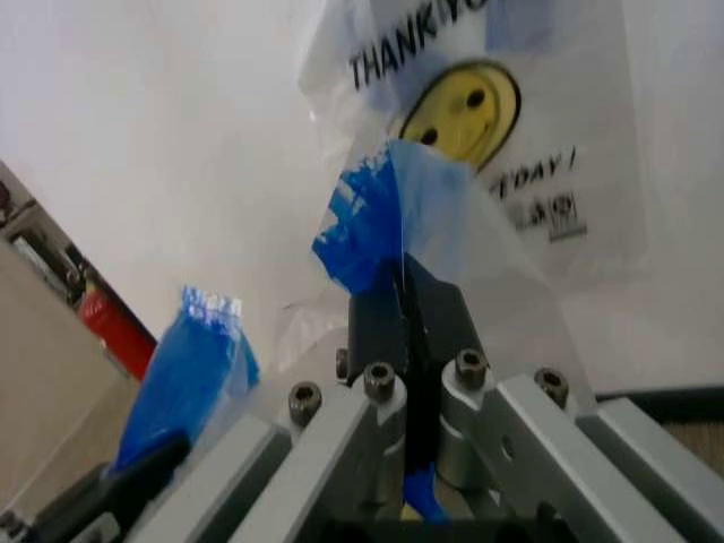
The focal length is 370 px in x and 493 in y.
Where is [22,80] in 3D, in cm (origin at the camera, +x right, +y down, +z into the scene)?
(-51.2, -22.1, 55.5)

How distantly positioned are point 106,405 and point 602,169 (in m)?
1.895

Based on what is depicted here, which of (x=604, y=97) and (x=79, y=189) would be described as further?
(x=79, y=189)

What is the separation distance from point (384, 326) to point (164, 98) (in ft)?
1.640

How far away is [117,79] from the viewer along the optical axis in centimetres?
49.6

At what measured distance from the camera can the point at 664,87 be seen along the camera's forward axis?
0.313 meters

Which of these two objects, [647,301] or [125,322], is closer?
[647,301]

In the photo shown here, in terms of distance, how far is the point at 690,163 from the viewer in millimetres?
336

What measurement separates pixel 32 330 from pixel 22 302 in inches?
3.76

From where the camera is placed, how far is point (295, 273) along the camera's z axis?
0.579 m

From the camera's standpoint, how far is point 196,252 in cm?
63.4

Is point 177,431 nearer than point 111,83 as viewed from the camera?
Yes

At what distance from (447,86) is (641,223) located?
0.743 feet

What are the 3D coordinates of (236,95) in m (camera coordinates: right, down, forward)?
(-0.150, -0.164, 0.449)

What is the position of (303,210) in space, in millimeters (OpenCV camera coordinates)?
(-76, -66, 507)

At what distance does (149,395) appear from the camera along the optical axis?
190mm

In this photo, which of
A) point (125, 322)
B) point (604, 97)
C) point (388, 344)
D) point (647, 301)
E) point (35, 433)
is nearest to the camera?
point (388, 344)

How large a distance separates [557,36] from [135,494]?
38.3 centimetres

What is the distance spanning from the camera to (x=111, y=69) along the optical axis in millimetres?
490

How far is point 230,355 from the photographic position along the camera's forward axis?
0.679 ft

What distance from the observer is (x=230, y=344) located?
21.0 cm

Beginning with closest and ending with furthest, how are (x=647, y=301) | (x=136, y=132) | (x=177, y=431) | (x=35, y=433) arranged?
(x=177, y=431) < (x=647, y=301) < (x=136, y=132) < (x=35, y=433)

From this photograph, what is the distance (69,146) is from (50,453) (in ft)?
4.808
